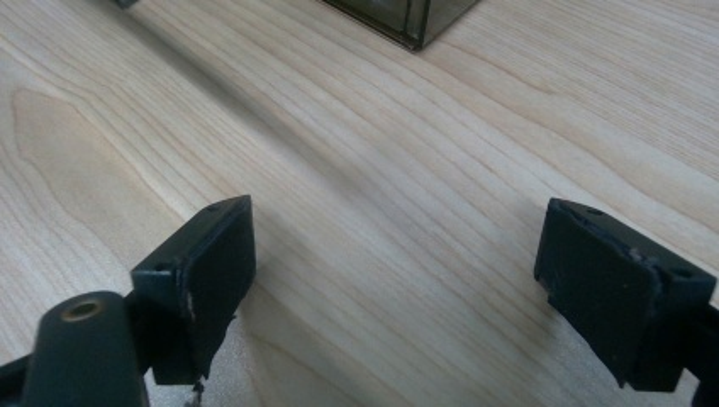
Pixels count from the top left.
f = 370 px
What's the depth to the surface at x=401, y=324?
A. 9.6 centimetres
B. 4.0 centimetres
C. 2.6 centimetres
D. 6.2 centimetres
A.
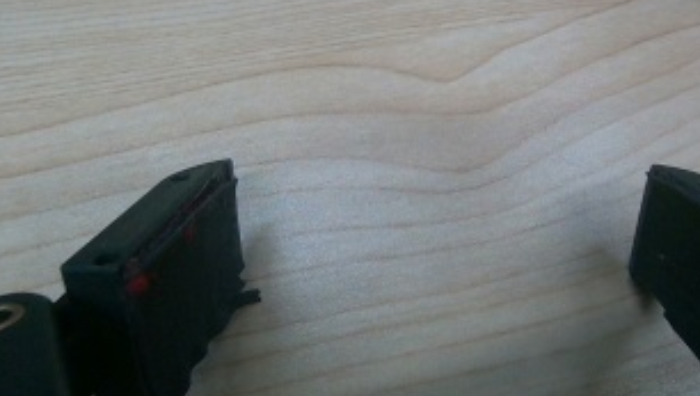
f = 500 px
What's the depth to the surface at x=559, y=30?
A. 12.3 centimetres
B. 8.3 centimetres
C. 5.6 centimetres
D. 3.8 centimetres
A.
